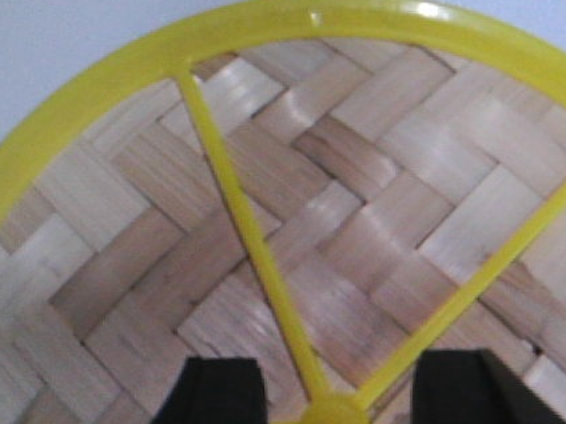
How far from the camera would you say point (52, 174) is in millimeters? Tell me briefly.

162 mm.

Work out whether point (331, 402) or point (3, 264) is the more distant one. Tell me briefly.

Point (3, 264).

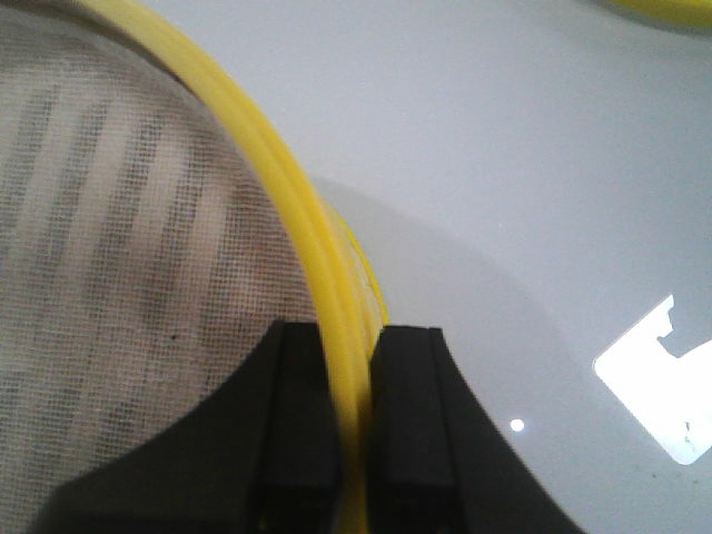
How far from the camera would you say point (434, 329) is in millimeters? Tell me briefly.

111 mm.

Work out whether point (69, 275) or point (166, 450) is the more distant one. Tell me briefly.

Point (69, 275).

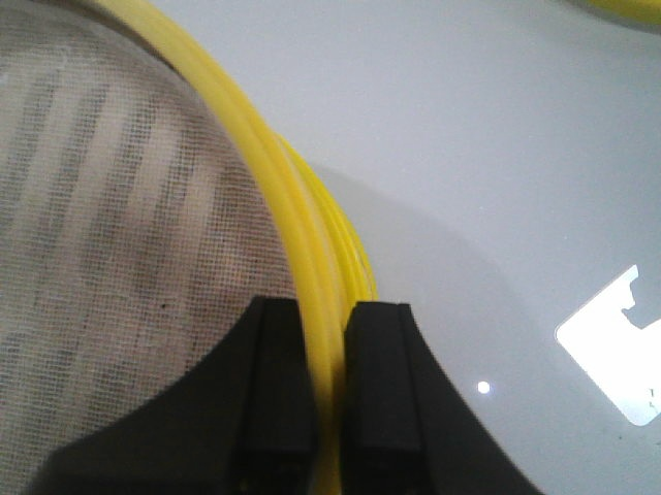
How far from the camera would you say point (575, 260) is in millimeters? Tell me briefly.

223 mm.

Work out whether point (249, 390) or point (641, 424) is the more distant one. Tell me briefly.

Point (641, 424).

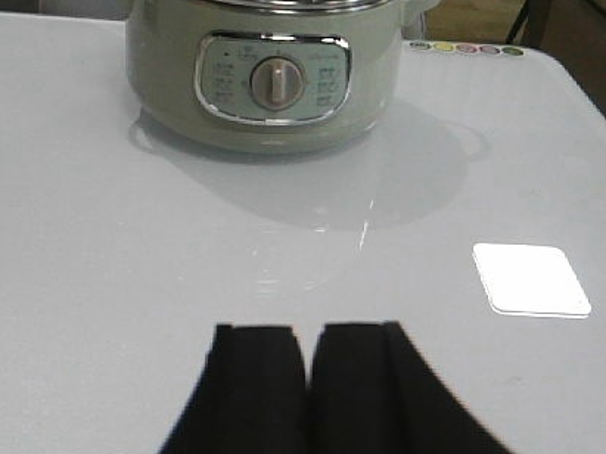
How far from the camera would you say point (121, 196) is in millimeters? Tell me briefly.

557 mm.

Work out whether point (75, 146) or point (572, 50) is the more distant one. Tell me briefly.

Point (572, 50).

